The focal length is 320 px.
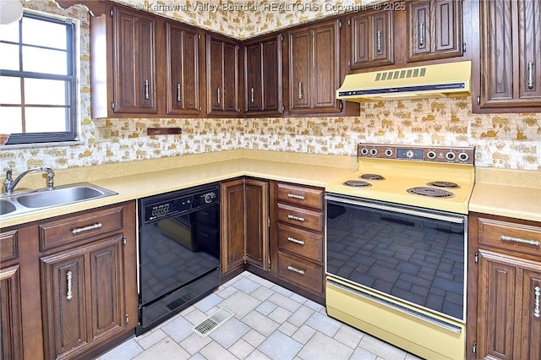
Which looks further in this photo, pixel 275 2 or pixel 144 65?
pixel 275 2

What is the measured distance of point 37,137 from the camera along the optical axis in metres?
2.16

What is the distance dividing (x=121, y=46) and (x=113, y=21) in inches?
6.1

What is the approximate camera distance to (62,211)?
1.65 meters

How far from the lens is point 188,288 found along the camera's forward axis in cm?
238

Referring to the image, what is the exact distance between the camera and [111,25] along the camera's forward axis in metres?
2.15

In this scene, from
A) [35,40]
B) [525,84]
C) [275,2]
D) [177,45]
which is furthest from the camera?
[275,2]

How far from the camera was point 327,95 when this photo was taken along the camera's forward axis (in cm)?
260

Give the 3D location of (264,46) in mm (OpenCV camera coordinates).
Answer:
(-60, -1265, 3027)

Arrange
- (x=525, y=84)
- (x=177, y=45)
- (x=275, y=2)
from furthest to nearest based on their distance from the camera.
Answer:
(x=275, y=2)
(x=177, y=45)
(x=525, y=84)

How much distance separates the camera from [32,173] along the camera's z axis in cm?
206

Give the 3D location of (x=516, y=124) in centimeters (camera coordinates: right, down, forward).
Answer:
(159, -36, 207)

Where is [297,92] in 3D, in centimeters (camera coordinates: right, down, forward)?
(23, -76, 279)

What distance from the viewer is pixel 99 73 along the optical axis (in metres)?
2.23

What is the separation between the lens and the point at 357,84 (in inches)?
90.6

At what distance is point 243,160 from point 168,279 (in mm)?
1619

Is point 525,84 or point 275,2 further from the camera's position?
point 275,2

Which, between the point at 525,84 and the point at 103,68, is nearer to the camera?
the point at 525,84

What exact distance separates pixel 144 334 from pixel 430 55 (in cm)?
261

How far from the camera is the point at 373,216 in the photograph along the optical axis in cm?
199

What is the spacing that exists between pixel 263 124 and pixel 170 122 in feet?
3.30

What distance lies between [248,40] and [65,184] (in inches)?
80.3

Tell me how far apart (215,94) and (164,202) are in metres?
1.25
